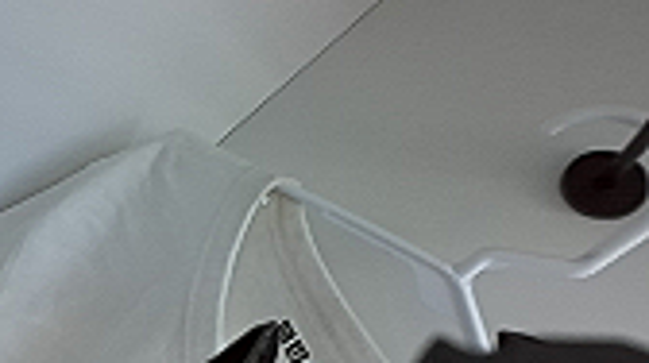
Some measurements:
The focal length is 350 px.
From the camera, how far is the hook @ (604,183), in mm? 229 millimetres
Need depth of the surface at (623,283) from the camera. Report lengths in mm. 218 millimetres
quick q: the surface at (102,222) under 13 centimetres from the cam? Nope
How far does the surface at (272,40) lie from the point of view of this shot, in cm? 35.1 centimetres
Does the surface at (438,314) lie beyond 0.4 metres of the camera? Nope
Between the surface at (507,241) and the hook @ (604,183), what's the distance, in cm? 7.1 centimetres
